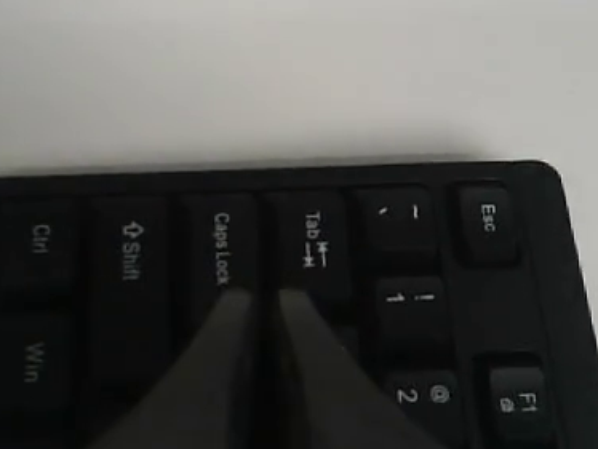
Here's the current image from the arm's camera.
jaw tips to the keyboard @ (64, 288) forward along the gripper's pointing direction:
40 mm
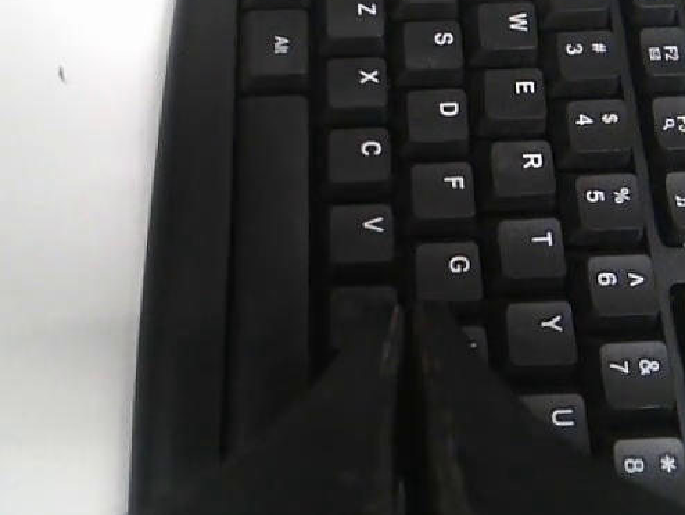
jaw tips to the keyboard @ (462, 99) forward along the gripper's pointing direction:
62 mm
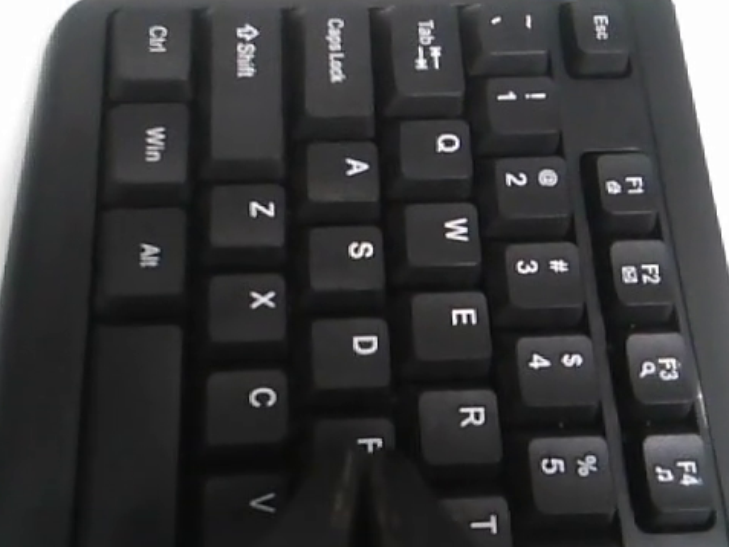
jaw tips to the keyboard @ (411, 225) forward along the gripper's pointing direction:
44 mm
